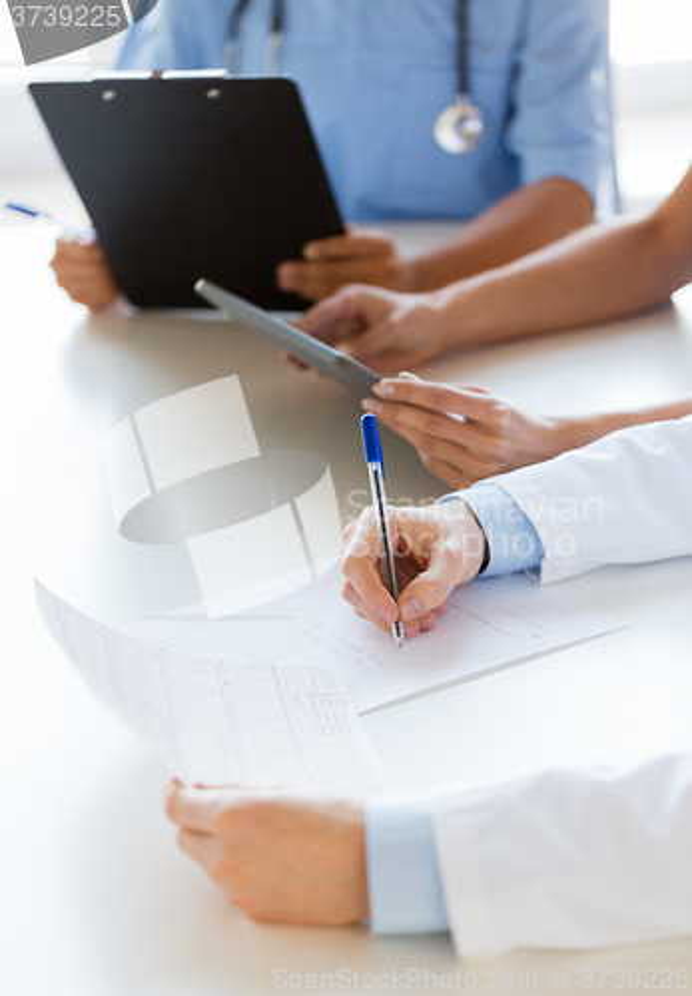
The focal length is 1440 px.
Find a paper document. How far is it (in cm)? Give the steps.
Pixel: (373, 652)
Opposite edges: (142, 636), (621, 628)
Apparent span = sqrt((621 - 142)**2 + (636 - 628)**2) = 479 px
Real span ~ 26.7 cm
Depth = focal length * real span / apparent span = 1440 * 26.7 / 479 = 80.3 cm
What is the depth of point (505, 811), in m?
0.652
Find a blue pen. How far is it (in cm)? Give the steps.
Pixel: (381, 508)
Opposite edges: (367, 415), (399, 648)
Apparent span = sqrt((399 - 367)**2 + (648 - 415)**2) = 235 px
Real span ~ 13.1 cm
Depth = focal length * real span / apparent span = 1440 * 13.1 / 235 = 80.3 cm
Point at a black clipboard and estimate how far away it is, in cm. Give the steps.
Pixel: (194, 182)
Opposite edges: (30, 90), (338, 234)
Apparent span = sqrt((338 - 30)**2 + (234 - 90)**2) = 340 px
Real span ~ 28.8 cm
Depth = focal length * real span / apparent span = 1440 * 28.8 / 340 = 122.0 cm
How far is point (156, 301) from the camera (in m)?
1.375
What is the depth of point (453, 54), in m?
1.506
